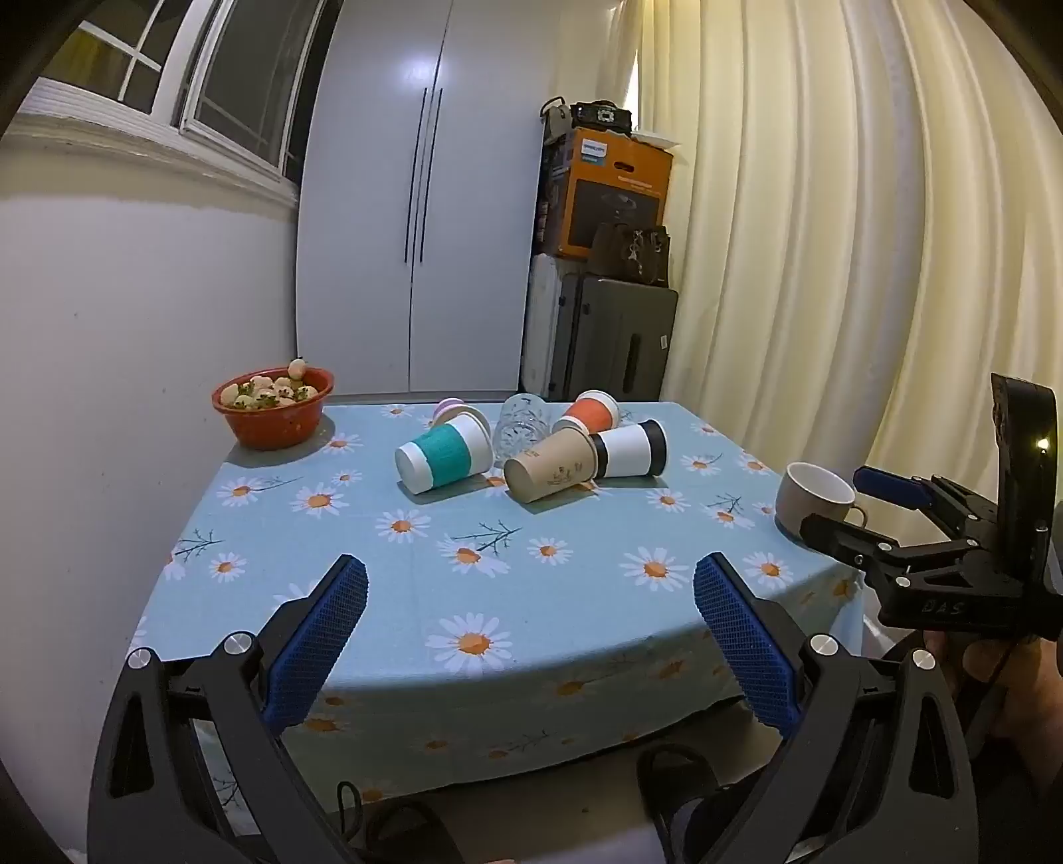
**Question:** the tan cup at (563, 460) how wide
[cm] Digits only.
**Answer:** 5.6

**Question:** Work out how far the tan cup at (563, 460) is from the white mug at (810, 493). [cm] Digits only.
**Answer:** 28.6

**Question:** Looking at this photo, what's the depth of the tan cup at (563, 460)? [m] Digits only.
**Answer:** 0.439

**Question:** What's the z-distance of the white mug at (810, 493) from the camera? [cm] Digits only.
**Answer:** 38.2

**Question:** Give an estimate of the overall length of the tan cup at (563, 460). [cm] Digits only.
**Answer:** 10.4

